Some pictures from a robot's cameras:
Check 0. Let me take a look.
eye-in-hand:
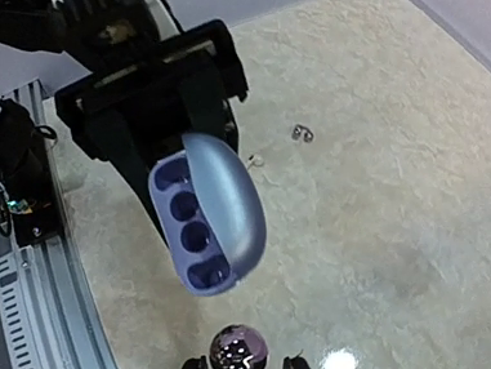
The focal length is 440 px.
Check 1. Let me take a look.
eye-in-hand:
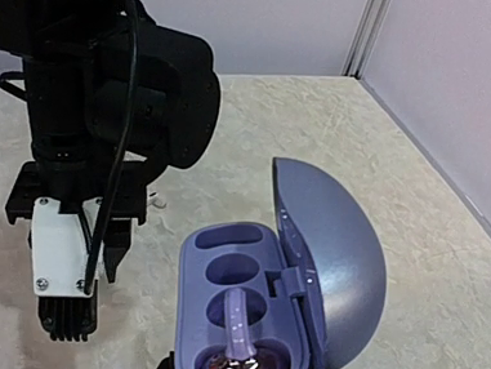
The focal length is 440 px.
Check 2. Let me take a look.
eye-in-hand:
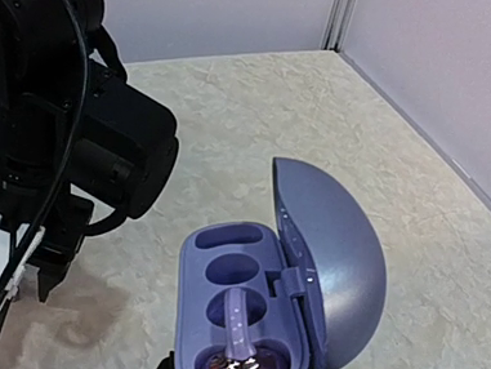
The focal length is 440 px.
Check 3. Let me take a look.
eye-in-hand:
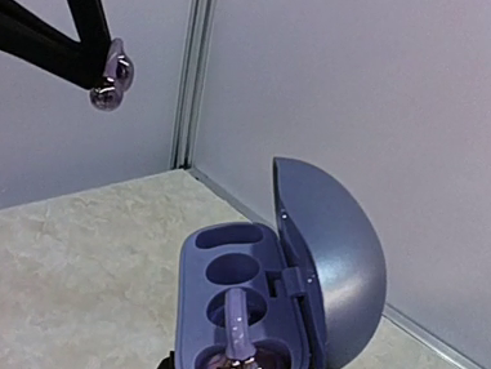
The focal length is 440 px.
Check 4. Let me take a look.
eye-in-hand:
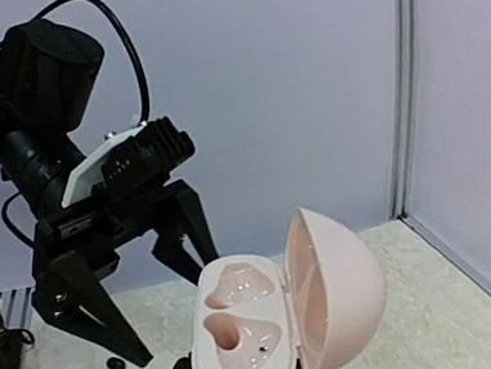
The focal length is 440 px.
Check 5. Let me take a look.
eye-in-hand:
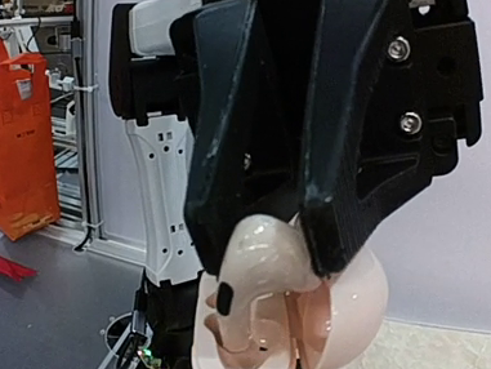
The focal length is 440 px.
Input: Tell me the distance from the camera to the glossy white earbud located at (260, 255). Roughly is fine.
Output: Estimated at 3in.
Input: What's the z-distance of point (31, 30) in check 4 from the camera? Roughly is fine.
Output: 10in or so.
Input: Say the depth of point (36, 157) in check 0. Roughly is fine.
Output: It's roughly 22in from the lens.
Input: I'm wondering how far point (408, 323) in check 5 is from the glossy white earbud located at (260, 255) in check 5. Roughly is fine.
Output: About 30in.
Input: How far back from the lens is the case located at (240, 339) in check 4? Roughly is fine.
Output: Somewhere near 3in.
